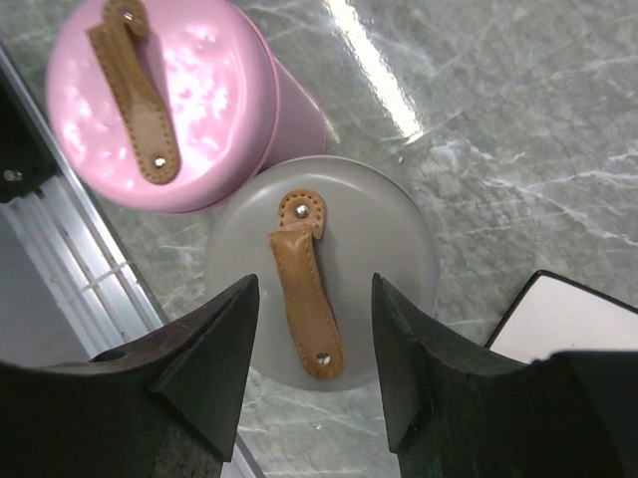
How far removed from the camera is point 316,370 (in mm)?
171

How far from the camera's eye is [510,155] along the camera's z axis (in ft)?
0.983

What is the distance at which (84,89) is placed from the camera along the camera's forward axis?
0.173 metres

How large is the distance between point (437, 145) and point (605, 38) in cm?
13.8

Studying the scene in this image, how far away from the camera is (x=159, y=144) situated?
0.554ft

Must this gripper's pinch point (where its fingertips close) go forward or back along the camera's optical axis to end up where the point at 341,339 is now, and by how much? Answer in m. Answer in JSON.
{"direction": "forward", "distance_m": 0.019}

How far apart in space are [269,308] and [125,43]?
12.5cm

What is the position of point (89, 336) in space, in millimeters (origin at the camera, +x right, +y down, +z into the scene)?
(-232, 97, 381)

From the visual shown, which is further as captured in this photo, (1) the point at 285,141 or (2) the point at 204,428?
(1) the point at 285,141

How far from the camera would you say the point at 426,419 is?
68 mm

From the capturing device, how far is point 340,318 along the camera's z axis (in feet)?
0.546

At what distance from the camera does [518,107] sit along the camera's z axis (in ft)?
0.968

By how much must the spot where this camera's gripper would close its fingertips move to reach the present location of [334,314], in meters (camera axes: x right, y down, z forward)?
(0.009, 0.014, 0.017)

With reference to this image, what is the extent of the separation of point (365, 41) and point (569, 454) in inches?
12.81

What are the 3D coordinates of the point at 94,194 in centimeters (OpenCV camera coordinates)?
(-21.8, -4.0, 36.4)

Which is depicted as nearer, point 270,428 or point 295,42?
point 295,42

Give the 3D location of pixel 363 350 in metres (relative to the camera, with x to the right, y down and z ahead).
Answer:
(0.016, 0.049, 0.169)

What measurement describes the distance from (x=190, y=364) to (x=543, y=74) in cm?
32.0

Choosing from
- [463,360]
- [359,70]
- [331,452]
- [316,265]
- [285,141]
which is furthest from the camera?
[331,452]

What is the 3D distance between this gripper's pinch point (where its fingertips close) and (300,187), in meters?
0.042

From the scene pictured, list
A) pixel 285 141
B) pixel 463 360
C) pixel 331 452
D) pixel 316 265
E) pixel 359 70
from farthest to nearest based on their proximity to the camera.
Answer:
pixel 331 452 → pixel 359 70 → pixel 285 141 → pixel 316 265 → pixel 463 360

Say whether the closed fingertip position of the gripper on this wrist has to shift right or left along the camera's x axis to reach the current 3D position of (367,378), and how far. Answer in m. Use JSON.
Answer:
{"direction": "right", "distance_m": 0.023}

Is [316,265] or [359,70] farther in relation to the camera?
[359,70]

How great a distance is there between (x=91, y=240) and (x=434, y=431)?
391mm

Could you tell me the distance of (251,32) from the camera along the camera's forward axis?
0.170 m

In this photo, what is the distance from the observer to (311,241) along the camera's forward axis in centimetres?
15.4

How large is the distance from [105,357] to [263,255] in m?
0.094
